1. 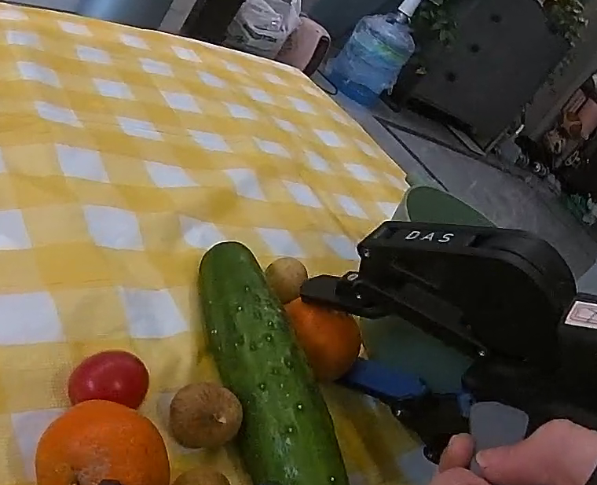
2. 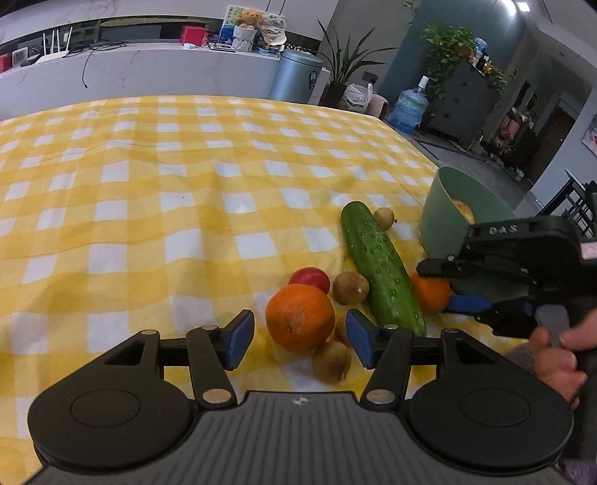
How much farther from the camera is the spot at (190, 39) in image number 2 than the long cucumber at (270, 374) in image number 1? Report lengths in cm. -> 94.9 centimetres
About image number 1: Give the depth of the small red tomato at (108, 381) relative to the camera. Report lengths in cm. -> 19.8 centimetres
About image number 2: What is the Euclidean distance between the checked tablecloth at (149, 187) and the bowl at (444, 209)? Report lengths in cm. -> 28.6 centimetres
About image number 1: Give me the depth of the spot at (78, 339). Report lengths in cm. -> 22.6 centimetres
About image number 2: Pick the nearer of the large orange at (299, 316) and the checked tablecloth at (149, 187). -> The large orange
